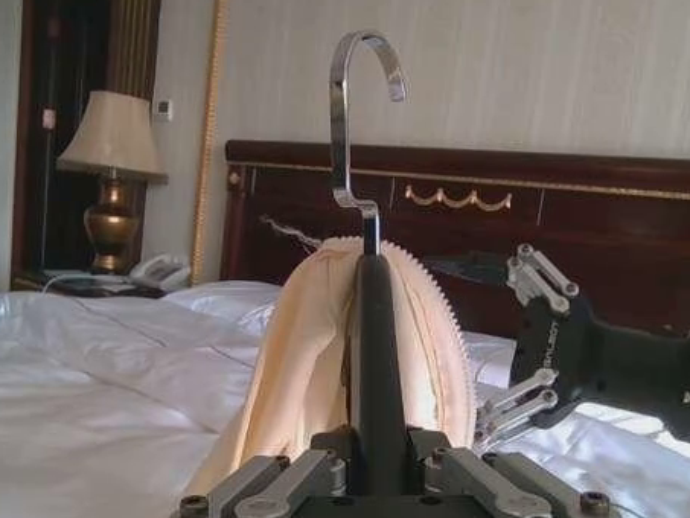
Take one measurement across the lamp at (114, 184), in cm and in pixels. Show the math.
Actual size ≈ 62.8 cm
Edges: (93, 92), (129, 246)
Size in pixels = √((129 - 93)² + (246 - 92)²) = 158 px
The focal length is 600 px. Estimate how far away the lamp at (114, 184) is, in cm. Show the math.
Distance = focal length · actual size / size in pixels = 600 · 62.8 / 158 = 238.5 cm
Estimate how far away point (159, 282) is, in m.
2.285
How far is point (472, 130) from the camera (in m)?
1.832
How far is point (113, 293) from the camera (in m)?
2.145
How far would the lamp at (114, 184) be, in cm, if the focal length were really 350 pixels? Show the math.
Distance = focal length · actual size / size in pixels = 350 · 62.8 / 158 = 139.1 cm
